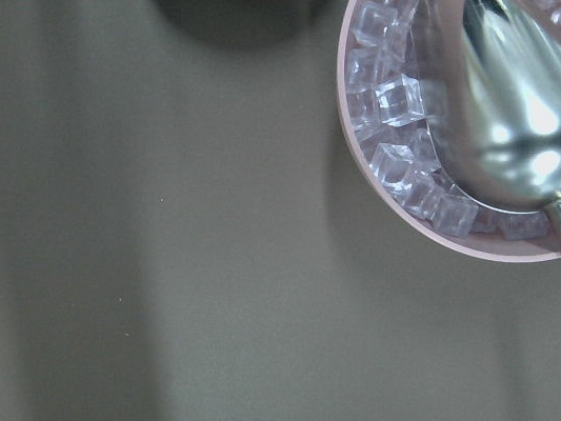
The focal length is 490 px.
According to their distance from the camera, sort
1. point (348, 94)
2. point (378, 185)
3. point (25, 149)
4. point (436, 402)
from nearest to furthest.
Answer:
point (378, 185) < point (348, 94) < point (25, 149) < point (436, 402)

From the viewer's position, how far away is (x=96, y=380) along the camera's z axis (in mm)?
331

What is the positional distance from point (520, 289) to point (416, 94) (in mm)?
172

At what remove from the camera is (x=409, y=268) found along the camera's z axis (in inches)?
13.74

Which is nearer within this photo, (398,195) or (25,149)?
(398,195)

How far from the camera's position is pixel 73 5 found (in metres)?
0.322

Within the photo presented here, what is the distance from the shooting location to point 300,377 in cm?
34.4

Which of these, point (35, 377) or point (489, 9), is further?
point (35, 377)

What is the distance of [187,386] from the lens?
337 mm

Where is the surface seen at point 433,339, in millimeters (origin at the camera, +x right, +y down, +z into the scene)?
(110, 93, 352)

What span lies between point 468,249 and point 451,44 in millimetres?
116

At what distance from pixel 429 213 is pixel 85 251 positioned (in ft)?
0.737

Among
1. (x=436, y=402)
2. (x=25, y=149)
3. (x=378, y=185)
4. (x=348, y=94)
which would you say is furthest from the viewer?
(x=436, y=402)

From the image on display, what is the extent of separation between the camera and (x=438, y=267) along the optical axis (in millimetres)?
351

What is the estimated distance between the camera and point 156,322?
334 millimetres

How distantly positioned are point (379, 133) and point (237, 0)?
0.459 feet

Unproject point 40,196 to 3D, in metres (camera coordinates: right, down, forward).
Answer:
(-0.162, -0.010, 0.324)

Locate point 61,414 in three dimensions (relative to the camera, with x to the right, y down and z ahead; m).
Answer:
(-0.151, 0.141, 0.330)

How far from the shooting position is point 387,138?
11.11 inches

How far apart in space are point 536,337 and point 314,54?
0.260 m

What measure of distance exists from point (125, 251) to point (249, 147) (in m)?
0.111

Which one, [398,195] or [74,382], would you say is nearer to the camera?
[398,195]

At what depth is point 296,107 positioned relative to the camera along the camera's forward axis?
33.8 centimetres
